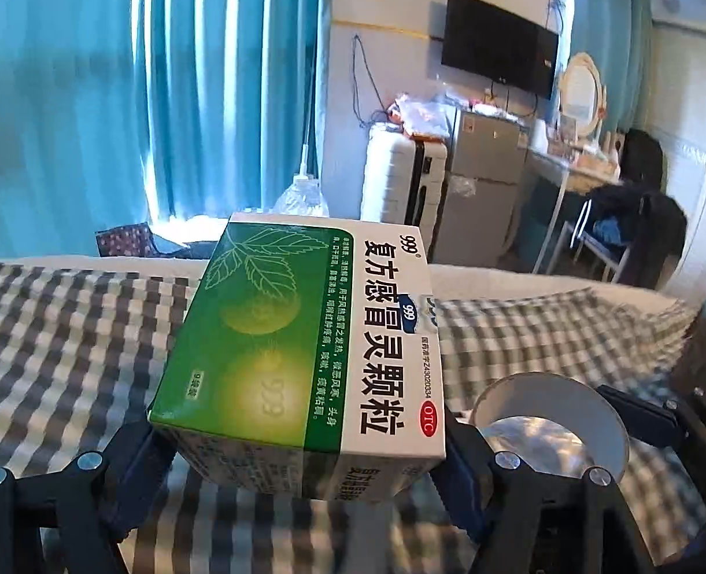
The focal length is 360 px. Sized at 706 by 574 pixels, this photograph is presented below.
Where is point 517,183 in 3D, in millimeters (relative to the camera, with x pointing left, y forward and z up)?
(-811, 1548, 494)

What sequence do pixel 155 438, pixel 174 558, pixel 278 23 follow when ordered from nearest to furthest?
pixel 155 438 < pixel 174 558 < pixel 278 23

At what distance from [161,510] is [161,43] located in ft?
6.336

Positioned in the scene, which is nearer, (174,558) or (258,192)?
(174,558)

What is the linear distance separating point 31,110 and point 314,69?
4.202 ft

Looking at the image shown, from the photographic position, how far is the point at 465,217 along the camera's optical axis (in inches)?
62.27

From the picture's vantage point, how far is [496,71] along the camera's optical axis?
1.505 m

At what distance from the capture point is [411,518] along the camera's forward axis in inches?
5.72

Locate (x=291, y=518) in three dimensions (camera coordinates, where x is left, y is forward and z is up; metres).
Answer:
(0.024, 0.133, -0.103)

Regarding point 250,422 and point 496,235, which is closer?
point 250,422

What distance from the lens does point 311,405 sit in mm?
76

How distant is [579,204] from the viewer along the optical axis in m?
1.476

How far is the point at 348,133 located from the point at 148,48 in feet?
3.666

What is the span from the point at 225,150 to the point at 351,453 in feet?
6.145

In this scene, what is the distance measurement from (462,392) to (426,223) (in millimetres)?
1425

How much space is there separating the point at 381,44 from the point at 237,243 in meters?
1.782

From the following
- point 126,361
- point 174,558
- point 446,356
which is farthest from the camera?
point 446,356

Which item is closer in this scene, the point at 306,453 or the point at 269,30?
the point at 306,453

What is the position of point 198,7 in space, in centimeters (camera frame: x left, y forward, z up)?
(69.0, 123.1, 139.4)

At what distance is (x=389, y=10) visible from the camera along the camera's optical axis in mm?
1348

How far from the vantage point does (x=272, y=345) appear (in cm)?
8.5

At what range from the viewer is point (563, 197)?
1.532 meters

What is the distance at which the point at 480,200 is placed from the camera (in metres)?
1.548
